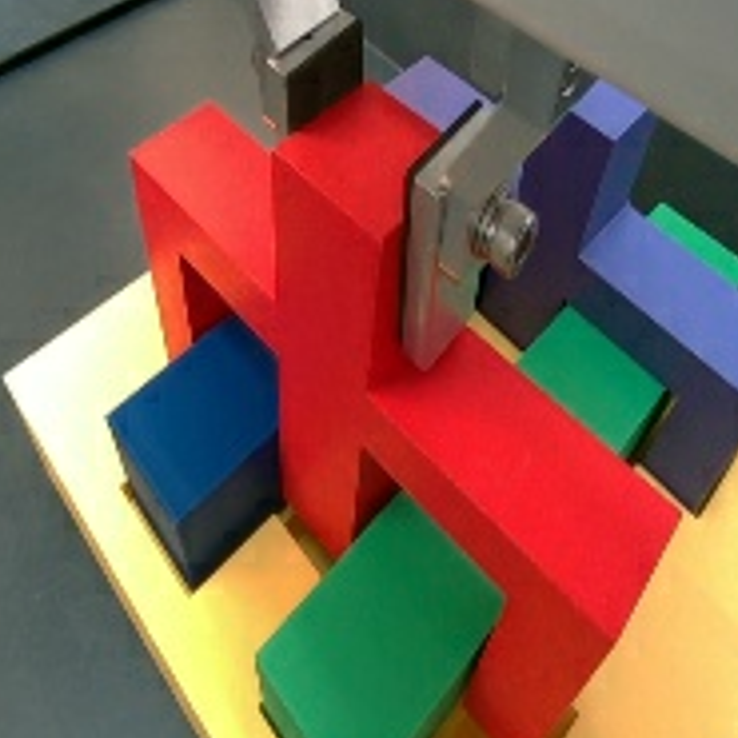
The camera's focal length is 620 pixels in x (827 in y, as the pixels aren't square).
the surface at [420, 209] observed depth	11.1 cm
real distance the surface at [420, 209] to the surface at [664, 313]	11.7 cm
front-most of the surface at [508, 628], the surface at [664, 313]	The surface at [508, 628]
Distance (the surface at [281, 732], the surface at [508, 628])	6.5 cm
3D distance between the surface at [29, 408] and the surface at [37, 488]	5.8 cm
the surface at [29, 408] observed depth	21.2 cm
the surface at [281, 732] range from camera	16.1 cm
